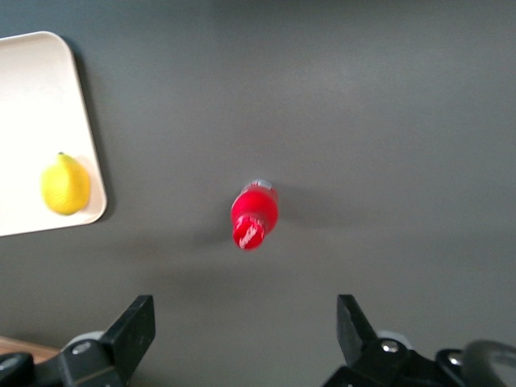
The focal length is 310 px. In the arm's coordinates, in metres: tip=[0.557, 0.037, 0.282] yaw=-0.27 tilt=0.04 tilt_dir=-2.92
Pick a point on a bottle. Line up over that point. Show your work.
Bottle: at (255, 211)
Going straight down, the gripper lands at: (255, 237)
Gap right in the picture: about -0.001 m
Gap up in the picture: about 0.017 m
Picture right, in the arm's axes = (cos(yaw), sin(yaw)) = (cos(-0.27), sin(-0.27)) = (0.964, -0.267)
Picture up, in the arm's axes = (-sin(yaw), cos(yaw)) = (0.267, 0.964)
Move = gap right * picture right + gap up * picture up = -0.001 * (0.964, -0.267) + 0.017 * (0.267, 0.964) = (0.004, 0.017) m
Goal = tip + move = (0.557, 0.037) + (0.004, 0.017) = (0.561, 0.054) m
Length of the move = sqrt(0.004^2 + 0.017^2) = 0.017 m
Already lined up (within 0.02 m)? 0.017 < 0.02, so yes
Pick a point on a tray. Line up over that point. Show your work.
Tray: at (43, 117)
Going straight down, the gripper lands at: (255, 237)
Gap right in the picture: about -0.301 m
Gap up in the picture: about 0.125 m
Picture right, in the arm's axes = (cos(yaw), sin(yaw)) = (cos(-0.27), sin(-0.27)) = (0.964, -0.267)
Picture up, in the arm's axes = (-sin(yaw), cos(yaw)) = (0.267, 0.964)
Move = gap right * picture right + gap up * picture up = -0.301 * (0.964, -0.267) + 0.125 * (0.267, 0.964) = (-0.257, 0.201) m
Goal = tip + move = (0.557, 0.037) + (-0.257, 0.201) = (0.300, 0.238) m
Length of the move = sqrt((-0.257)^2 + 0.201^2) = 0.326 m
Already lined up (within 0.02 m)? 0.326 >= 0.02, so no
